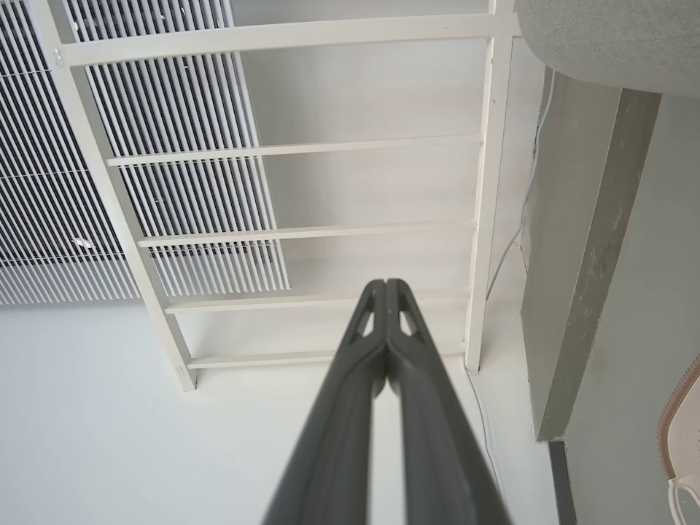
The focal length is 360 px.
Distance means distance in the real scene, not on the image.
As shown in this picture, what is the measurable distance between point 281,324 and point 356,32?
2.585 ft

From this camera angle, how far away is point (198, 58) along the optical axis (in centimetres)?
73.4

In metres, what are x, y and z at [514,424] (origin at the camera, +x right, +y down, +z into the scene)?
(0.465, 0.459, 0.974)

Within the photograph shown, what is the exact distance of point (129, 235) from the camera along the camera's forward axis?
0.86m

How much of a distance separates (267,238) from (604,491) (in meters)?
0.98

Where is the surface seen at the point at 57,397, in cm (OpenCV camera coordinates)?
(-88.2, 40.6, 110.6)

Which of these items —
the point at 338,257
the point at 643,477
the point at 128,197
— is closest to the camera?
the point at 643,477

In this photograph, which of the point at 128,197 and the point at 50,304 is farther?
the point at 50,304

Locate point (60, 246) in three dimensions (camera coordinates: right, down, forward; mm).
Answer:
(-848, -48, 1084)

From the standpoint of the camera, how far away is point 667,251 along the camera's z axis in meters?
0.55

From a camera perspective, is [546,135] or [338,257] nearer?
[546,135]

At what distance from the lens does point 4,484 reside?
104.3cm

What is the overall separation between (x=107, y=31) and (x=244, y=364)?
33.33 inches

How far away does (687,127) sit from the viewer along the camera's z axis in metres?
0.49

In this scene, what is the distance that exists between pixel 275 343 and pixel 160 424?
40.1 cm

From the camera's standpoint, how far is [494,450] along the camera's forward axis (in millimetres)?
960

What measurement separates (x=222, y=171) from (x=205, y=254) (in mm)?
232

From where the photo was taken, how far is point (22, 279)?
1.16 m

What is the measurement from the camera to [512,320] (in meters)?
1.05

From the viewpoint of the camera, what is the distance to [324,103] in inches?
36.20

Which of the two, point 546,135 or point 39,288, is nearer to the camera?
point 546,135

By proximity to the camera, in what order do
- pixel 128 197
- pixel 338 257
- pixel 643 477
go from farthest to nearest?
1. pixel 338 257
2. pixel 128 197
3. pixel 643 477

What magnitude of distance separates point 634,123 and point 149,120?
3.076ft
